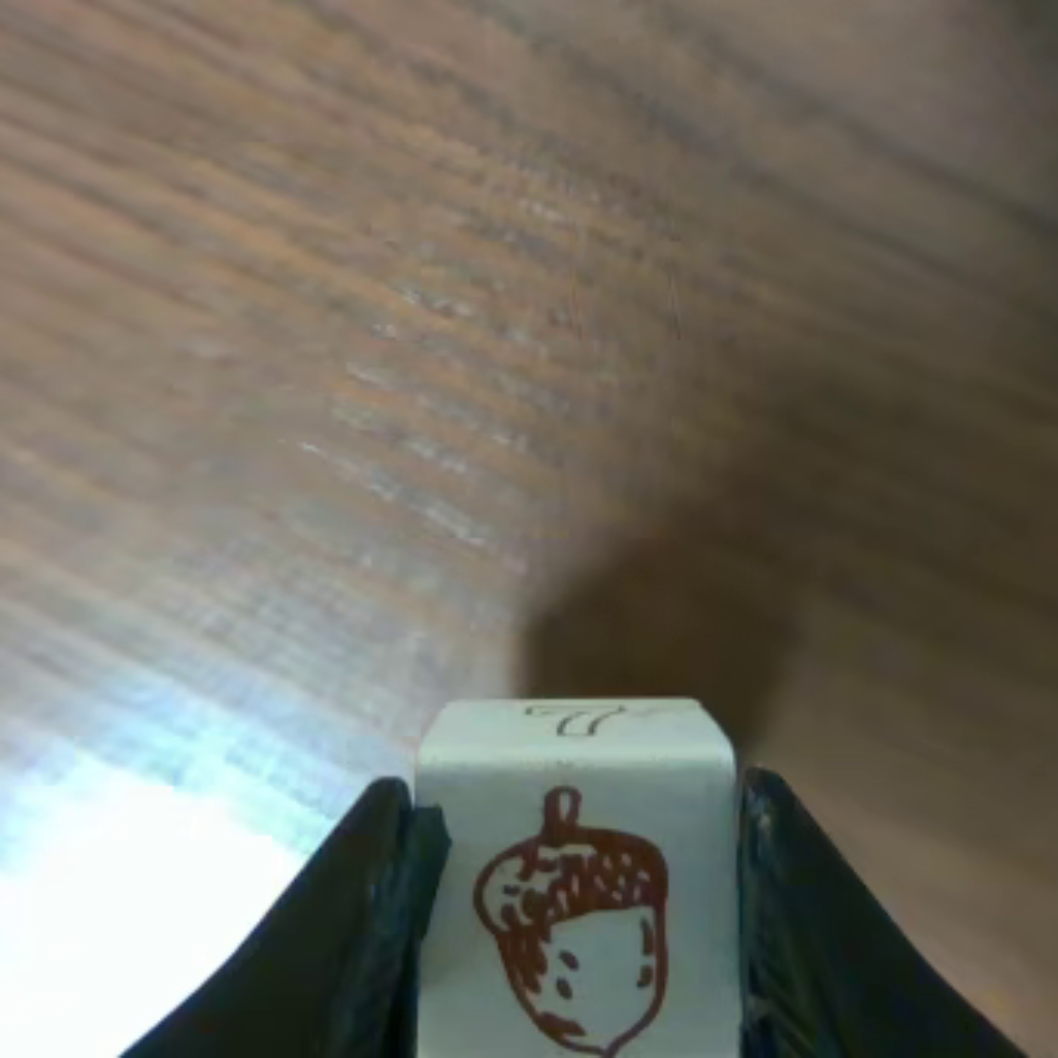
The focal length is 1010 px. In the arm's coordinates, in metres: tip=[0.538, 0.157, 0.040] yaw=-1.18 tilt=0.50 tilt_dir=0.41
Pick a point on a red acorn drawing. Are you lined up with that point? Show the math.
Red acorn drawing: at (573, 889)
Spot straight below the gripper: (557, 865)
Offset right in the picture ≈ 0.002 m
Offset up in the picture ≈ -0.001 m
Picture right, in the arm's axes = (cos(yaw), sin(yaw)) = (cos(-1.18), sin(-1.18)) = (0.381, -0.925)
Picture up, in the arm's axes = (-sin(yaw), cos(yaw)) = (0.925, 0.381)
Move = offset right × picture right + offset up × picture up = 0.002 × (0.381, -0.925) + (-0.001) × (0.925, 0.381) = (0.000, -0.002) m
Target = tip + move = (0.538, 0.157) + (0.000, -0.002) = (0.538, 0.155) m
Length of the move = √(0.000² + (-0.002)²) = 0.002 m
Lined up (within 0.02 m)? 0.002 < 0.02, so yes
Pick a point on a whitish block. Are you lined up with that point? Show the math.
Whitish block: at (580, 963)
Spot straight below the gripper: (557, 865)
Offset right in the picture ≈ 0.002 m
Offset up in the picture ≈ -0.007 m
Picture right, in the arm's axes = (cos(yaw), sin(yaw)) = (cos(-1.18), sin(-1.18)) = (0.381, -0.925)
Picture up, in the arm's axes = (-sin(yaw), cos(yaw)) = (0.925, 0.381)
Move = offset right × picture right + offset up × picture up = 0.002 × (0.381, -0.925) + (-0.007) × (0.925, 0.381) = (-0.006, -0.005) m
Target = tip + move = (0.538, 0.157) + (-0.006, -0.005) = (0.532, 0.152) m
Length of the move = √((-0.006)² + (-0.005)²) = 0.008 m
Lined up (within 0.02 m)? 0.008 < 0.02, so yes
